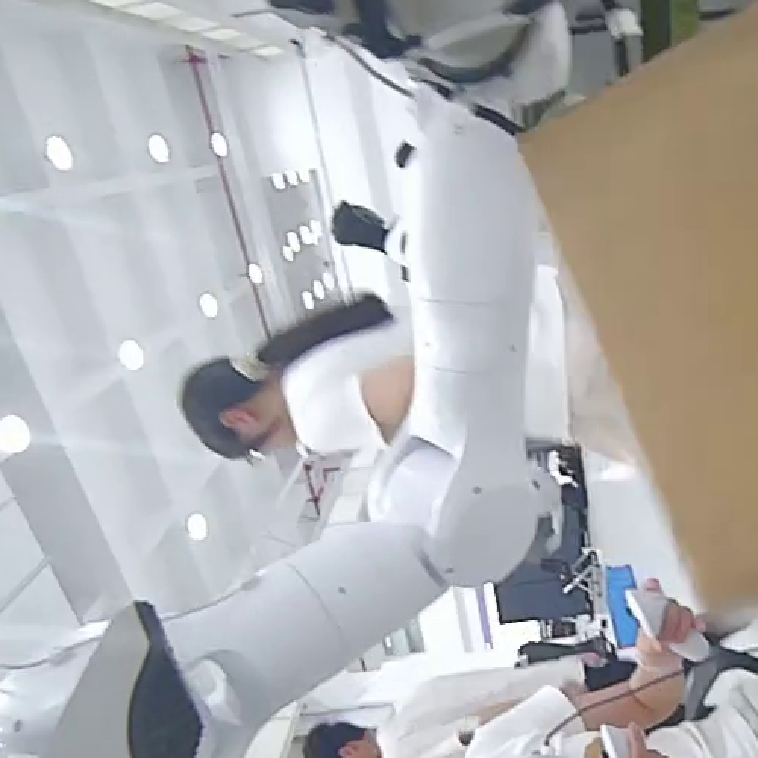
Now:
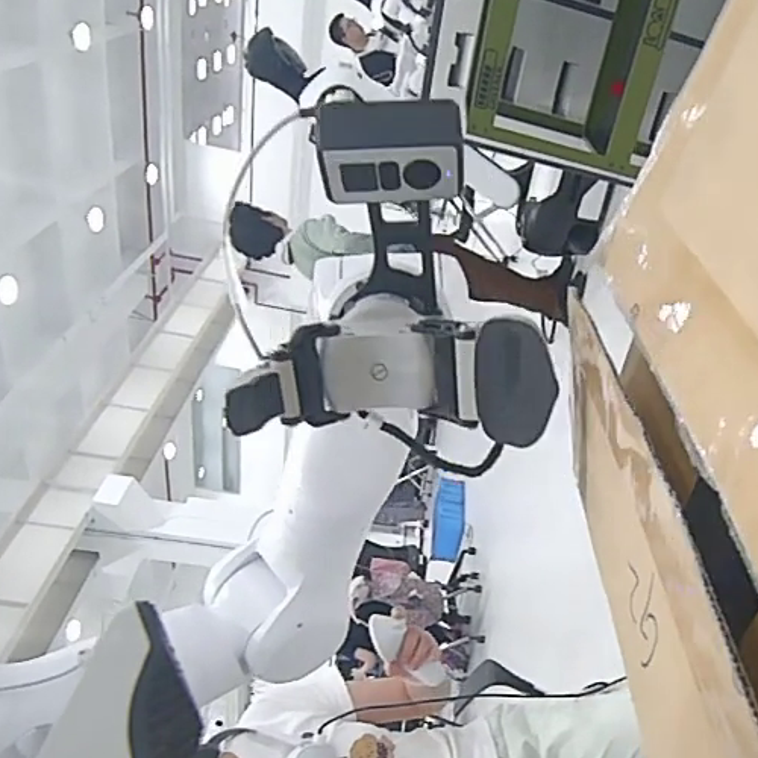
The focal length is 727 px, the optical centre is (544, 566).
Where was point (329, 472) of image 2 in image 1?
[461, 298]
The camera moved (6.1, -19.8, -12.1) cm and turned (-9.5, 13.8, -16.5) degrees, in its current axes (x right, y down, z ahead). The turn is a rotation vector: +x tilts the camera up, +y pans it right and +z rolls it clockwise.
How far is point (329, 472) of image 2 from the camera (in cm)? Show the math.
Match in image 1: (461, 298)
Lens distortion: small
Without the rotation = (461, 298) rotated by (9.5, -13.8, 16.5) degrees = (374, 93)
Parallax in y = 93 - 472 = -379 px
Pixels from centre = 93 - 566 = -473 px
Depth = (focal length × move down - pixels from centre × move ahead) / parallax = (727 × (-19.8) - (-473) × (-12.1)) / (-379) = (-14394.6 - 5723.3) / (-379) = -20117.9 / (-379) = 53.1 cm
